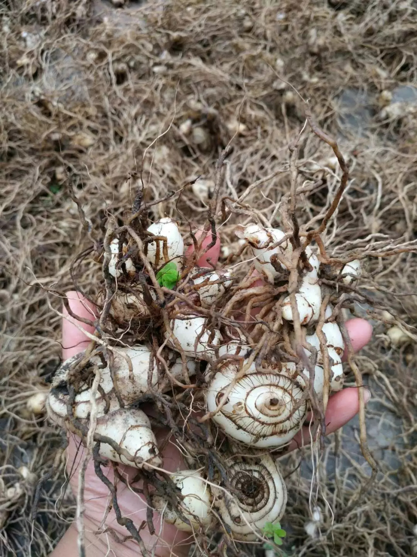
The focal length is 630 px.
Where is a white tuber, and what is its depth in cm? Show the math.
Location: (107, 386)
Opposite edges: (48, 399), (192, 360)
Span in the image = √((192 - 48)² + (399 - 360)²) = 149 px
Real span ≈ 6.5 cm
Depth = focal length × real span / span in the image = 630 × 6.5 / 149 = 27.5 cm
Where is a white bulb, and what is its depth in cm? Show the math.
Location: (189, 501)
Opposite edges: (186, 531), (191, 470)
Span in the image = √((191 - 186)² + (531 - 470)²) = 61 px
Real span ≈ 2.6 cm
Depth = focal length × real span / span in the image = 630 × 2.6 / 61 = 26.9 cm
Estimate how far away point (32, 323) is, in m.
0.39
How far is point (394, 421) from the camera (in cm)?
37.0
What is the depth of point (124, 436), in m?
0.26
